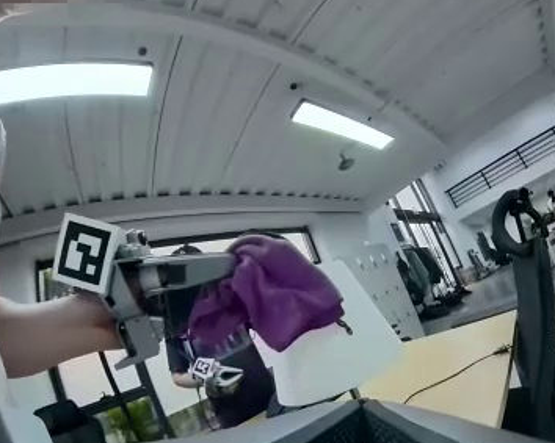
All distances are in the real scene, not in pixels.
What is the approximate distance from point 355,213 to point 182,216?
9.418ft

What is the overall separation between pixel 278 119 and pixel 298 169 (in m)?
0.921

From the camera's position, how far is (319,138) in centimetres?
274.0

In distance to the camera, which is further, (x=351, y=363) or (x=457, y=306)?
(x=457, y=306)

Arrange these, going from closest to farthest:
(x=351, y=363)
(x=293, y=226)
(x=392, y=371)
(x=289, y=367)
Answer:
(x=351, y=363), (x=289, y=367), (x=392, y=371), (x=293, y=226)

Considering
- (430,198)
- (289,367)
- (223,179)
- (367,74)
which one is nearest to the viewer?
(289,367)

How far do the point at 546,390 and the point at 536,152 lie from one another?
6603mm

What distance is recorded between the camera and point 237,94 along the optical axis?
79.67 inches

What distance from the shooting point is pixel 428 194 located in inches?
181.44

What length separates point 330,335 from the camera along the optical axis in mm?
266

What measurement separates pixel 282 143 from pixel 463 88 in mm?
2235

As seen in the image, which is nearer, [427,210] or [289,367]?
[289,367]

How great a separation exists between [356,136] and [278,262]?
229.2cm

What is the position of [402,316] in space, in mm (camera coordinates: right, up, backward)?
(1720, -1322, -2824)

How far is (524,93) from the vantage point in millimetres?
2012

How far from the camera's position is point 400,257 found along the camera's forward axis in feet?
12.648

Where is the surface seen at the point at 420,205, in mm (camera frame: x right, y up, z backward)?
(2932, 464, -4440)

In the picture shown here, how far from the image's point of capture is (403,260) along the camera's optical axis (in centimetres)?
380.1

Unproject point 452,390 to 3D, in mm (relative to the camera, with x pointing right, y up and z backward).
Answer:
(384, -383, -347)

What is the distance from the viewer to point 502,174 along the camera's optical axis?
3.890 metres

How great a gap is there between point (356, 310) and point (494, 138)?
656.7cm

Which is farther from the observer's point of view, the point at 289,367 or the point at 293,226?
the point at 293,226

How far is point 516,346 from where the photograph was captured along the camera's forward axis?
407mm
